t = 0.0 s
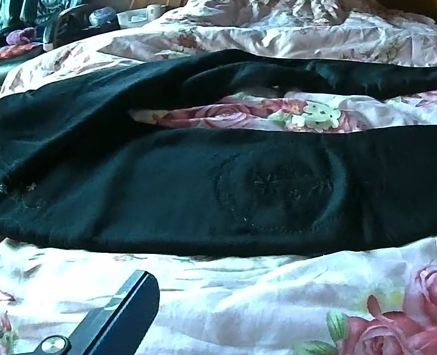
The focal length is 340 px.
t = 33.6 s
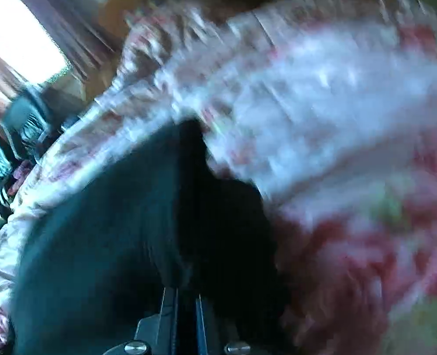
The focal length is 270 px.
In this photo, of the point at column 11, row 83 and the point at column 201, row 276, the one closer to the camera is the point at column 201, row 276.
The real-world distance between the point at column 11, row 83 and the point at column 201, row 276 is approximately two hundred fifty-three centimetres.
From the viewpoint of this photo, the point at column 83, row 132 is seventy centimetres away.
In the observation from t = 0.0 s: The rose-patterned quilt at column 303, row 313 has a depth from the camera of nineteen centimetres.
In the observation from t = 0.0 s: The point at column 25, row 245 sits twenty-eight centimetres from the camera.
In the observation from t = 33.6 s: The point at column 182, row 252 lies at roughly twelve centimetres from the camera.
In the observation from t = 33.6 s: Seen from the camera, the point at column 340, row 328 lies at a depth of eleven centimetres.
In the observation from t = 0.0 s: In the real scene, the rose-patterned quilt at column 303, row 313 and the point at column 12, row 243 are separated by twenty-seven centimetres, point to point.
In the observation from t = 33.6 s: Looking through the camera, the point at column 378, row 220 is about fourteen centimetres away.
